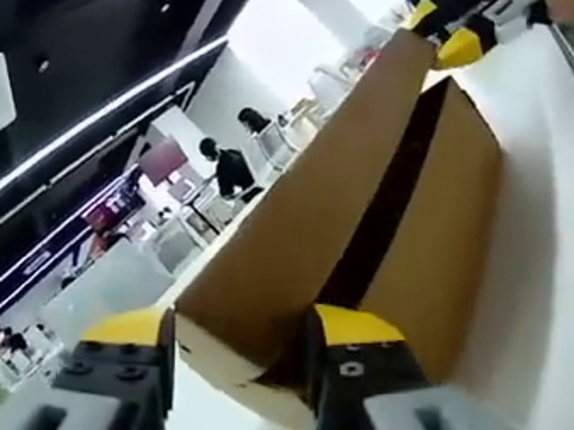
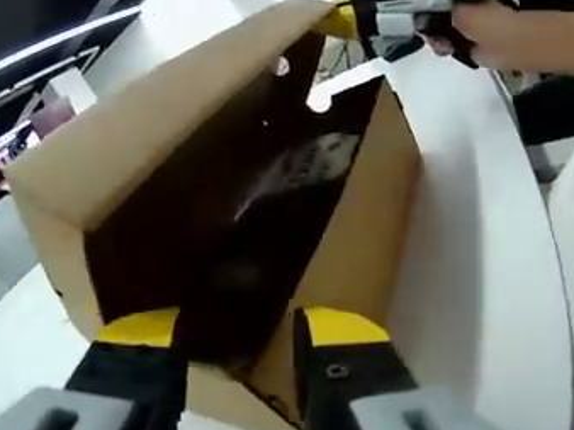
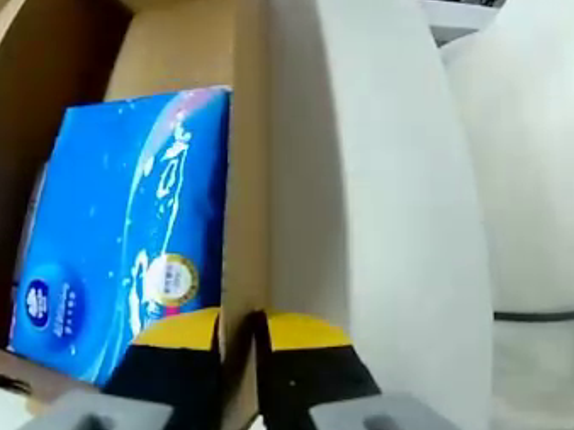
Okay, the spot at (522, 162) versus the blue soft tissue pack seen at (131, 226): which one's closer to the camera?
the blue soft tissue pack seen at (131, 226)
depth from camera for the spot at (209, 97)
approximately 0.16 meters
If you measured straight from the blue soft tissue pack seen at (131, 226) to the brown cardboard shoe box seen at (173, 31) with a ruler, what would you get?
approximately 0.19 meters
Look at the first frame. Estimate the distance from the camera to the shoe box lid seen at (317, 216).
approximately 0.15 meters
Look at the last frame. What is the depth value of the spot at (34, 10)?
approximately 0.18 meters
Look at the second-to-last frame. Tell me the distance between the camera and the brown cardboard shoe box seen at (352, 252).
approximately 0.19 meters
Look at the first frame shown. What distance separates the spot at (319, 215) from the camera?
approximately 0.15 meters
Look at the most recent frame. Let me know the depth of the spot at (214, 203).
approximately 0.14 meters
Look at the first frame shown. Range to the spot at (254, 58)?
approximately 5.34 meters
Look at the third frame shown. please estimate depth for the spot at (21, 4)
approximately 0.17 meters
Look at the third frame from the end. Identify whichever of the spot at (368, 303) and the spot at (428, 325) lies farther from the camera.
the spot at (428, 325)
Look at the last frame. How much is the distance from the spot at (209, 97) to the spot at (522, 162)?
approximately 0.18 meters
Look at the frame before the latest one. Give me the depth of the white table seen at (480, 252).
approximately 0.22 meters
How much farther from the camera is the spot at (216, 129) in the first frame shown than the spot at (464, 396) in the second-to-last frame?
5.91 meters
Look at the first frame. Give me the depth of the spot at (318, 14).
approximately 4.47 meters
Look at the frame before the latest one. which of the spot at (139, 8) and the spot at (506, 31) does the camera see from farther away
the spot at (139, 8)
